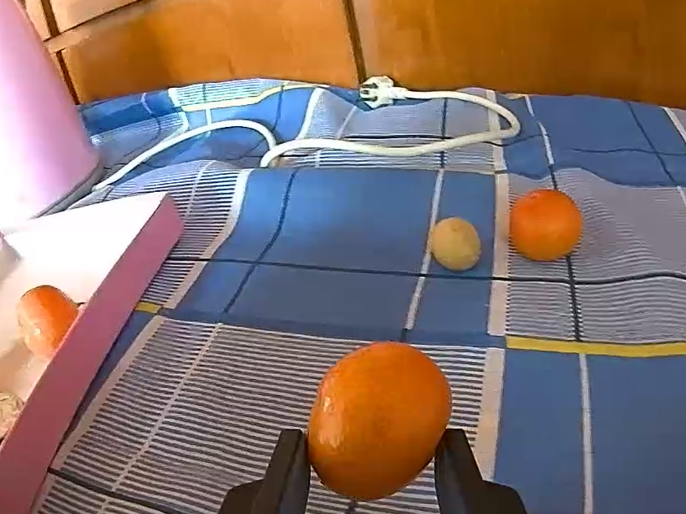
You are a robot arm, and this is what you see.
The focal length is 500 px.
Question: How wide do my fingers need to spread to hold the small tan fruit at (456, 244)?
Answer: 0.03 metres

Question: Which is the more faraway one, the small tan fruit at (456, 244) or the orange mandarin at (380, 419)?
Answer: The small tan fruit

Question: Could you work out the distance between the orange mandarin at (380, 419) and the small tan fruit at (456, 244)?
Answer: 0.16 metres

